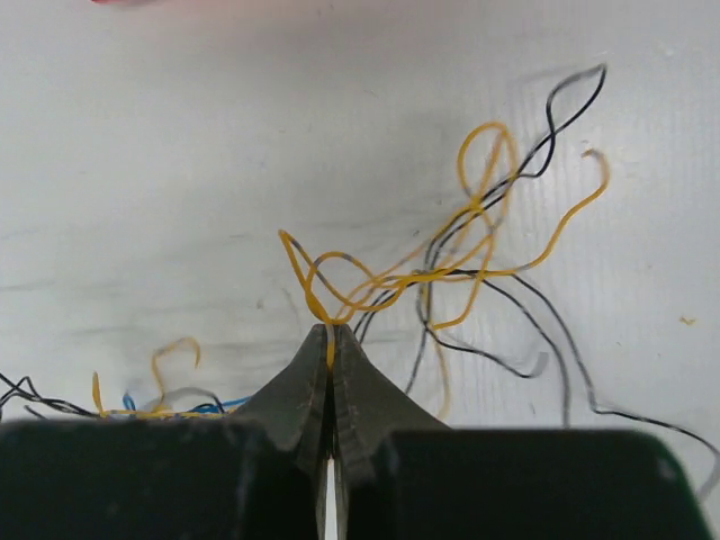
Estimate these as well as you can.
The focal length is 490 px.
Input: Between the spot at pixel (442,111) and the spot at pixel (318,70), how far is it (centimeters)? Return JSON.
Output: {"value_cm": 5.5}
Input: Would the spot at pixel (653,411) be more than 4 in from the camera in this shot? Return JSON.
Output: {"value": true}
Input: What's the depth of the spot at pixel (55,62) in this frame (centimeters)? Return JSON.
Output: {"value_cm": 21.6}
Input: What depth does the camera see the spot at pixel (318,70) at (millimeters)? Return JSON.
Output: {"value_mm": 203}
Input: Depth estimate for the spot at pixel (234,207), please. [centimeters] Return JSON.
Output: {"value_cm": 22.5}
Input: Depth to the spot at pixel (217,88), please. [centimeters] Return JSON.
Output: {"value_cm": 21.0}
